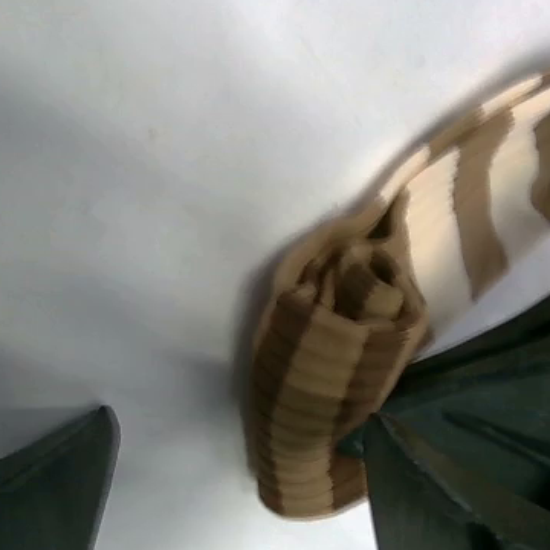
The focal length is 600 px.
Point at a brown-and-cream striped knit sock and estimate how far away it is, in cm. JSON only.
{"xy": [378, 280], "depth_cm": 16.4}
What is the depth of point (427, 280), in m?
0.220
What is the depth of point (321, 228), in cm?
17.2
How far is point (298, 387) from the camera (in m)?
0.162
